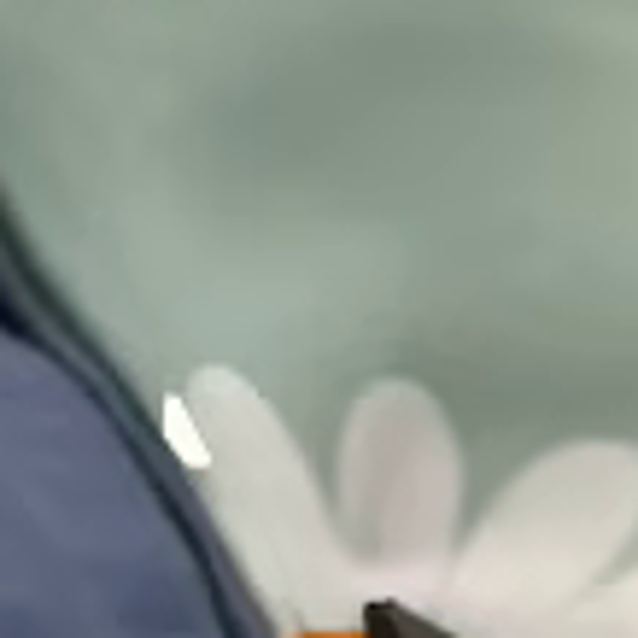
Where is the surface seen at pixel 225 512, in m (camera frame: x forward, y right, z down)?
(0.171, -0.012, 0.025)

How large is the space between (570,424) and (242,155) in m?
0.046

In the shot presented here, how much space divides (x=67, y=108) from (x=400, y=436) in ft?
0.173

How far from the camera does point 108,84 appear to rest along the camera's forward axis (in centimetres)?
14.0

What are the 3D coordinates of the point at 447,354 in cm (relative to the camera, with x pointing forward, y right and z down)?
(14.8, 1.4, 0.4)

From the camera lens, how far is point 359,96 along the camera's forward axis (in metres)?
0.133

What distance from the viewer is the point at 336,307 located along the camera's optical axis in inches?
5.83

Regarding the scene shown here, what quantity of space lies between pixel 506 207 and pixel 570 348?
0.057ft

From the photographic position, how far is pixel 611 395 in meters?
0.145

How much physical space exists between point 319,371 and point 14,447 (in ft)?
0.156

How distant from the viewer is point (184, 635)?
0.186 metres

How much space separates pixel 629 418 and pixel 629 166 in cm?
2.9

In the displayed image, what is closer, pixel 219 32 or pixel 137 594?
pixel 219 32

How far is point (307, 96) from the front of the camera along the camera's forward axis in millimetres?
135

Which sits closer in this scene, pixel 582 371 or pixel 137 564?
pixel 582 371

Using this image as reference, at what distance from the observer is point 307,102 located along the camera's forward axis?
13.5 centimetres

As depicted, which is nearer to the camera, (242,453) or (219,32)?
(219,32)

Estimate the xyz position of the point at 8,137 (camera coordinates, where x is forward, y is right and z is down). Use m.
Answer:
(0.147, -0.034, -0.020)

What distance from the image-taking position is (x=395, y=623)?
0.183 m

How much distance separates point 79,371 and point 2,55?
4.1cm

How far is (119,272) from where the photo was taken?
15.4cm
